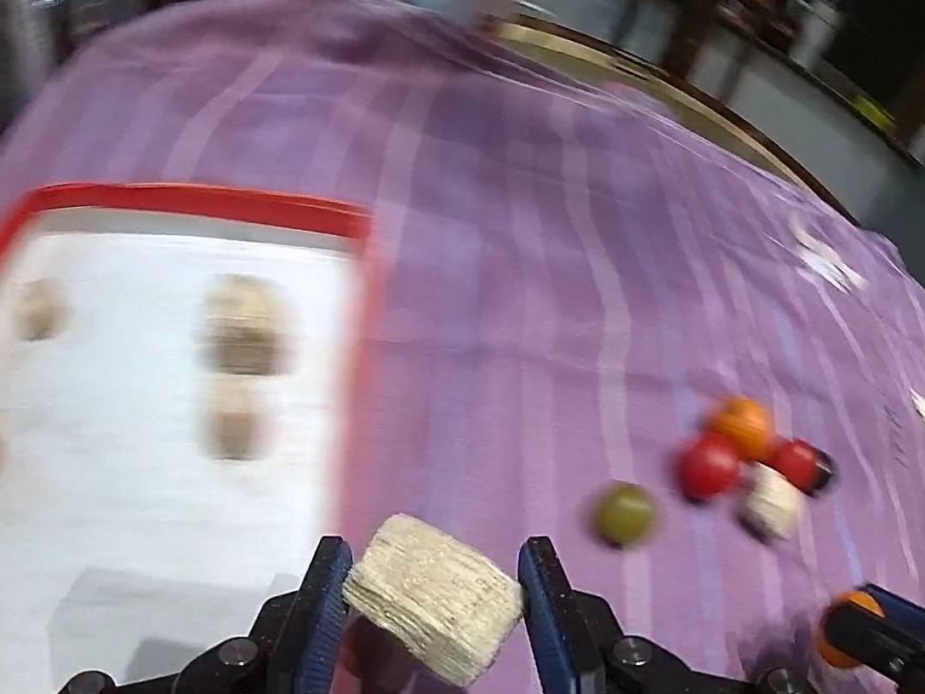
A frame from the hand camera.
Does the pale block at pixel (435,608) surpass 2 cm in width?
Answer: Yes
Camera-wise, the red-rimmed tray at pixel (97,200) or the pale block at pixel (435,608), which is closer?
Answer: Should be the pale block.
